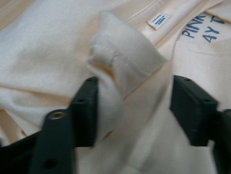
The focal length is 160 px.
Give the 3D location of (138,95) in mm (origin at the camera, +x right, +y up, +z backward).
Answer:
(16, -6, -107)

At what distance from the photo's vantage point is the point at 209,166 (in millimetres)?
83

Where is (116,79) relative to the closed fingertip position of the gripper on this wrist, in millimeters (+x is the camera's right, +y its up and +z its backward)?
(-16, 11, 7)

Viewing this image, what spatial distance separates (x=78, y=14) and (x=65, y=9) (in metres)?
0.013

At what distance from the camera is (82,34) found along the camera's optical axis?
12.1 cm

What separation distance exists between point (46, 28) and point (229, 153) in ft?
0.443

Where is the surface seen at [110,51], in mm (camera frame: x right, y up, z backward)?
(-3, 23, -102)

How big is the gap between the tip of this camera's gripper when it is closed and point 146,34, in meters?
0.051

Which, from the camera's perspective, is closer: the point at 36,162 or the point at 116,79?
the point at 36,162

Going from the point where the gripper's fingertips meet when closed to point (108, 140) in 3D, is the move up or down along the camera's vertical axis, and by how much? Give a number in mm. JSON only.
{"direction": "down", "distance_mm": 26}

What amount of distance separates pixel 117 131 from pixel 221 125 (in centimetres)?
5.7

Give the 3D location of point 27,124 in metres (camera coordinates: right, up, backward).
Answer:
(-0.058, -0.025, -0.106)

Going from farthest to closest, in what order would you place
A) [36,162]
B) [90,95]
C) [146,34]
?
[146,34], [90,95], [36,162]

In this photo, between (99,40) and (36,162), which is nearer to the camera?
(36,162)

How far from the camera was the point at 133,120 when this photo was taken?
0.100 m

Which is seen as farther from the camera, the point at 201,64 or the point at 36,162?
the point at 201,64

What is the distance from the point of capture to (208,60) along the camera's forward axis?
109 mm

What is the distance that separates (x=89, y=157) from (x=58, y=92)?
0.155 ft

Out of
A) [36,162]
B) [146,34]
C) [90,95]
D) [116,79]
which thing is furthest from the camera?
[146,34]

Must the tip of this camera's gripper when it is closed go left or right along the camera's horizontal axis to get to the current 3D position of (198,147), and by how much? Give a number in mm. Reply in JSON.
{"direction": "right", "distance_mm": 31}

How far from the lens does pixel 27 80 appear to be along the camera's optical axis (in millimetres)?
107

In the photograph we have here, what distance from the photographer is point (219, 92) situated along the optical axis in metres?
0.098

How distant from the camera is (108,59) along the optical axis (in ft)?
0.336

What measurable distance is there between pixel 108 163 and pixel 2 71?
3.60 inches

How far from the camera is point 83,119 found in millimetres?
74

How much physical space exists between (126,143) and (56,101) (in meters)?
0.055

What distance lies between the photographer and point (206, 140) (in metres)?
0.073
